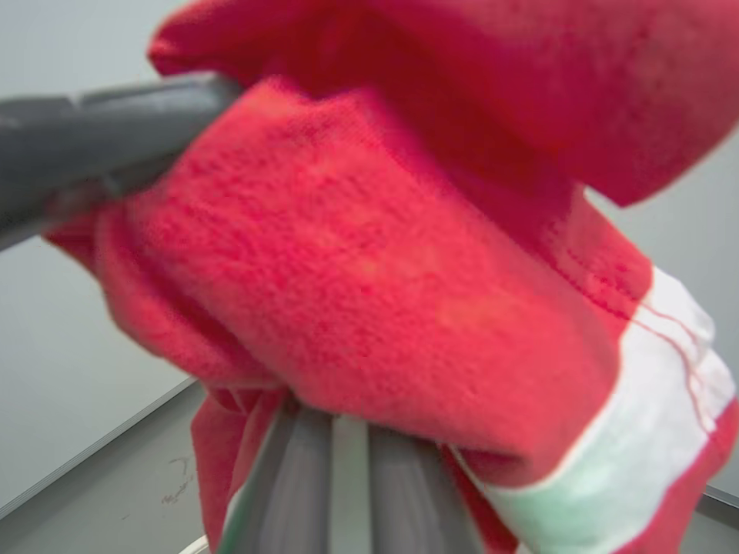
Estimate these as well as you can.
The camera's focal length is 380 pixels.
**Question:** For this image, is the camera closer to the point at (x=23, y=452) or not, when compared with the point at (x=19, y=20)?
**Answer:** no

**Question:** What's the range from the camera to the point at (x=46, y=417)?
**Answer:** 456 mm

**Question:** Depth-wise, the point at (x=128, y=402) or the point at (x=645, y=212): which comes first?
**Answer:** the point at (x=645, y=212)

